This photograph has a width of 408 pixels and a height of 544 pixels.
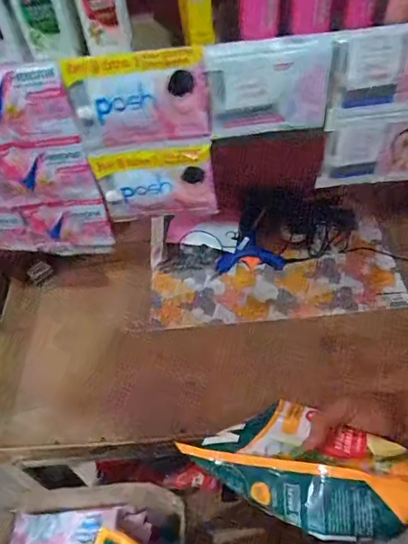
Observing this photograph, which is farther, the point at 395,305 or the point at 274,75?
the point at 395,305

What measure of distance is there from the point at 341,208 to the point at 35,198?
1.999 feet

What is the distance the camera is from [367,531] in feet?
1.166

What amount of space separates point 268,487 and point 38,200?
397 mm

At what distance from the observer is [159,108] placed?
0.412 m

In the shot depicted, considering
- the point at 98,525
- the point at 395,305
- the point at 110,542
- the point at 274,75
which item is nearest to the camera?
the point at 274,75

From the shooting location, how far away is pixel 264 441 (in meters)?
0.427

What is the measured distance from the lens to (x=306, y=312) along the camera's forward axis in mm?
772

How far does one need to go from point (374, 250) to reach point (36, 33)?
680 mm

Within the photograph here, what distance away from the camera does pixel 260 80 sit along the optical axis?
1.312 ft

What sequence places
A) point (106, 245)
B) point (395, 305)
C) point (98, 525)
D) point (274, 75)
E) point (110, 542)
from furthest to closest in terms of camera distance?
point (395, 305) > point (98, 525) > point (106, 245) > point (110, 542) > point (274, 75)

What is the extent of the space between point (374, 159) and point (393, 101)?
0.065 metres

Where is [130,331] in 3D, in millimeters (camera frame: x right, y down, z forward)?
(-136, 111, 790)

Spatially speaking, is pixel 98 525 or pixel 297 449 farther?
pixel 98 525

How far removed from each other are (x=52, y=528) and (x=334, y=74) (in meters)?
0.707

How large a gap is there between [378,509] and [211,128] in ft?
1.251

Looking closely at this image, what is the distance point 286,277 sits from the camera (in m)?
0.820

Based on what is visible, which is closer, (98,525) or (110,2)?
(110,2)

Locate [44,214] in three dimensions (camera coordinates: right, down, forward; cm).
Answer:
(-19.4, -7.0, 51.8)

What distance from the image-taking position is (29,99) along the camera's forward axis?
0.407 meters

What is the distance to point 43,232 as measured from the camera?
1.766ft

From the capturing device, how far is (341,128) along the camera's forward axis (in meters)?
0.431

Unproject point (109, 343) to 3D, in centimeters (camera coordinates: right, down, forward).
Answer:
(-17.6, 13.3, 79.1)
